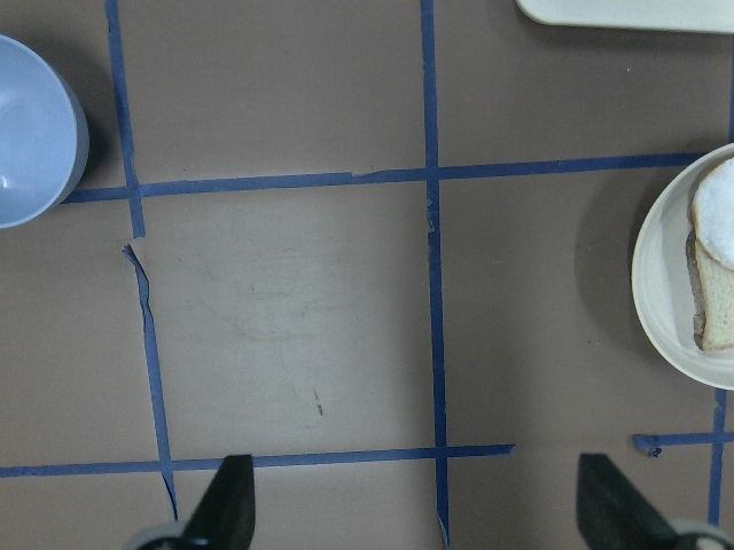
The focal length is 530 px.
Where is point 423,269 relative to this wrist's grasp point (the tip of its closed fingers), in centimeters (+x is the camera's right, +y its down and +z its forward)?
(3.2, -6.4, 27.7)

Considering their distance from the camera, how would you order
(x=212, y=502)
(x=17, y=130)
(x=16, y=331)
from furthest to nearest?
(x=16, y=331) → (x=17, y=130) → (x=212, y=502)

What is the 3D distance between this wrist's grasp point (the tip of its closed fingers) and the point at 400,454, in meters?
0.32

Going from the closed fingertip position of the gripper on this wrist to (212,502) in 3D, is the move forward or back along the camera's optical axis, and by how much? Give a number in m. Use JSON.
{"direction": "back", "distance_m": 0.040}

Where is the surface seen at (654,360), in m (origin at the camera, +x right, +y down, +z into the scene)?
(0.240, 0.070, 0.449)

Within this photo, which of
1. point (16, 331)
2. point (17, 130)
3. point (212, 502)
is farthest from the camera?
point (16, 331)

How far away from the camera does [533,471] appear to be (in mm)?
465

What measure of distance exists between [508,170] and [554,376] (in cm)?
17.8

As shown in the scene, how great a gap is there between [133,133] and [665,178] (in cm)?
42.5

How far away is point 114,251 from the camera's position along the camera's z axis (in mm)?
435

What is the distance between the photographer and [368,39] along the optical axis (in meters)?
0.41

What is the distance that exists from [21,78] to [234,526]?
1.367 feet

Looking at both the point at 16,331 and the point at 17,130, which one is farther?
the point at 16,331

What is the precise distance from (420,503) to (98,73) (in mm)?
444

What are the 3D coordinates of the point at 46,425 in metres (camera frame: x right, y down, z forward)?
(-0.280, 0.129, 0.459)

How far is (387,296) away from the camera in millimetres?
441

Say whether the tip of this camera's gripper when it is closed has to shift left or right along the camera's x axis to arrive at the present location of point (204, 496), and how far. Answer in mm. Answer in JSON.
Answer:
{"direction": "left", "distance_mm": 51}

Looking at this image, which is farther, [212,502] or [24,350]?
[24,350]

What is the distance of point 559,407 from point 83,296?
16.20 inches

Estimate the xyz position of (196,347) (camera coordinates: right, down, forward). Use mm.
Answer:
(-146, 59, 448)

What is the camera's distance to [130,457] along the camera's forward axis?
464 millimetres

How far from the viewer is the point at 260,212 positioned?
0.43 meters

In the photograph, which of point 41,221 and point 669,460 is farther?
point 669,460

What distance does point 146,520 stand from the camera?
474mm

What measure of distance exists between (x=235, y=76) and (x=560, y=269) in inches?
11.87

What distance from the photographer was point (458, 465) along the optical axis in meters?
0.46

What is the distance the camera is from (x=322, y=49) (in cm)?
41.0
